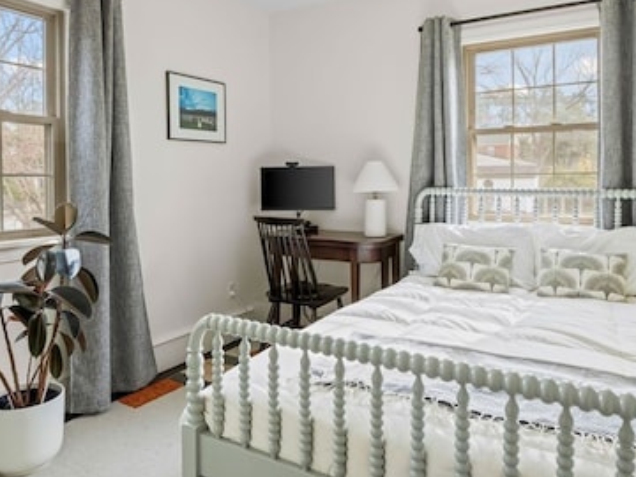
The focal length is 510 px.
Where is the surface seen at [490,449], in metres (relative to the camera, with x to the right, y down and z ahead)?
(0.39, 0.47, 1.22)

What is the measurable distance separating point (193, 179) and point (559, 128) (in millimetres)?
2447

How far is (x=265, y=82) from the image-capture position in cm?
416

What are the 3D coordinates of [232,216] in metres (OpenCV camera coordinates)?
(-0.65, -0.18, 3.93)

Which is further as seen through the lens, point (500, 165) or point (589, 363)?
point (500, 165)

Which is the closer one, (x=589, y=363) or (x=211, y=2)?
(x=589, y=363)

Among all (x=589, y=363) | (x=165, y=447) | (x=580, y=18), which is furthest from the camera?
(x=580, y=18)

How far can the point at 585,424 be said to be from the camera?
1266mm

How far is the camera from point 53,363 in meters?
2.28

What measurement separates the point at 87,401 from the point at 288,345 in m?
1.72

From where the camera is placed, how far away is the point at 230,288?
3956mm

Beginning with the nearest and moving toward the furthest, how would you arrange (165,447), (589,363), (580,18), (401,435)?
1. (401,435)
2. (589,363)
3. (165,447)
4. (580,18)

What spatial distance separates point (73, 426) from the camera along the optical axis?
2613 mm

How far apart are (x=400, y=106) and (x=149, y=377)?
240cm

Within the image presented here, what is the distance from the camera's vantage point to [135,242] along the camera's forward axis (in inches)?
113

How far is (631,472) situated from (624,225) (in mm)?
2279

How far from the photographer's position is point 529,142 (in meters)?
3.31

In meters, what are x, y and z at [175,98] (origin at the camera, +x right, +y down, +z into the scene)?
(-0.93, -0.93, 3.30)

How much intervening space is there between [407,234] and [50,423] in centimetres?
229

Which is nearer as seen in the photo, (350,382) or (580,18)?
(350,382)

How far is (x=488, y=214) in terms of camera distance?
3.40m

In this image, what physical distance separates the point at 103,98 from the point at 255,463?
6.54 feet

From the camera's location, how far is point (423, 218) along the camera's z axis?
344 cm
